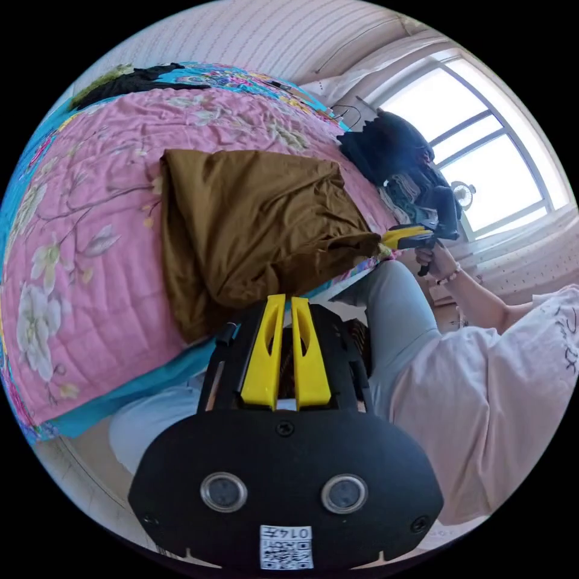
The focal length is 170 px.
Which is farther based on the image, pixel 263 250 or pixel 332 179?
pixel 332 179

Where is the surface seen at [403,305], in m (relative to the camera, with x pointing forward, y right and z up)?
(0.438, 0.325, -0.029)

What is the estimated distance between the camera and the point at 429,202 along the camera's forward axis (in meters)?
0.578

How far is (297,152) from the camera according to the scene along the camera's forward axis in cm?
43.0

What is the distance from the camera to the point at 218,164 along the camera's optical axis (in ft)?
0.791

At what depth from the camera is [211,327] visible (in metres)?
0.214

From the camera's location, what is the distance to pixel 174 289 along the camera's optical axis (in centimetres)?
18.0

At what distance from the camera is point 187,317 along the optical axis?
192 mm

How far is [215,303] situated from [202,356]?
77mm

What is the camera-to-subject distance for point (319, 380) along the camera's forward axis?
6.7 cm

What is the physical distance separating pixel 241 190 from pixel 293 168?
0.491 feet

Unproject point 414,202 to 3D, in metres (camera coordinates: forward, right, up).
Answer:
(0.630, 0.599, 0.458)

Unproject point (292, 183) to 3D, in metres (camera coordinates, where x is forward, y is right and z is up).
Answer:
(0.312, 0.000, 0.236)

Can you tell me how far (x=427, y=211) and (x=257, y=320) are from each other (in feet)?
3.323

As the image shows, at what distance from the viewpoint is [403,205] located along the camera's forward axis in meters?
0.672

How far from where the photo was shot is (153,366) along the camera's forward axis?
0.164 meters

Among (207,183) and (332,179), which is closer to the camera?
(207,183)

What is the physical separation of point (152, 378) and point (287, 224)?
33.3 centimetres

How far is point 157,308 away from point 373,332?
48.4 cm

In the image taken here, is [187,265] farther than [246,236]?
No

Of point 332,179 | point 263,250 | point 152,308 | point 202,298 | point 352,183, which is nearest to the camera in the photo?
point 152,308

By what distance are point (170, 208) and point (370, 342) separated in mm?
532

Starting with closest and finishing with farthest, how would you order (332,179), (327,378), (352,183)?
(327,378)
(332,179)
(352,183)
